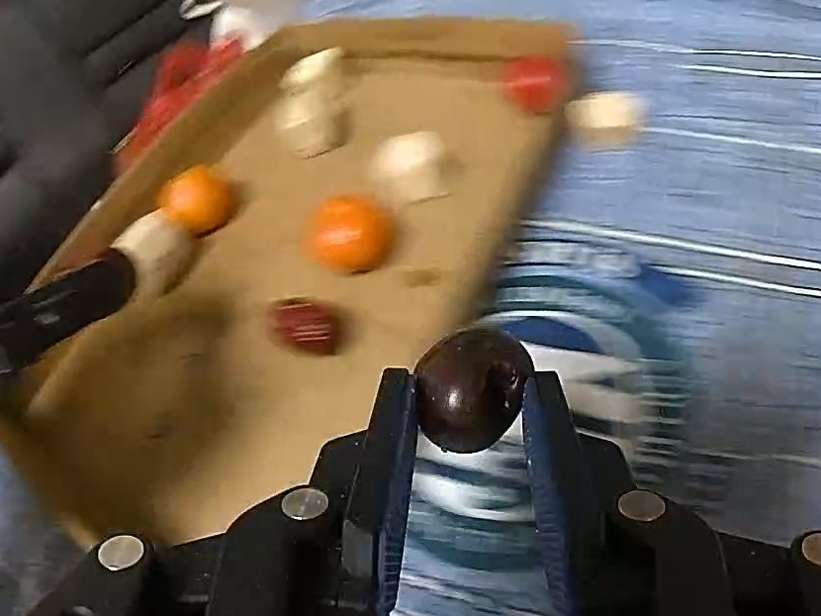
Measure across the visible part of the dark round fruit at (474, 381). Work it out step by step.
Physical size ≈ 2.6 cm
Endpoints: (472, 327), (478, 452)
Apparent size = √((478 − 472)² + (452 − 327)²) = 125 px
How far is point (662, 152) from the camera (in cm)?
27.5
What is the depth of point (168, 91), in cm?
69.2
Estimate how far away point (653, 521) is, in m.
0.075
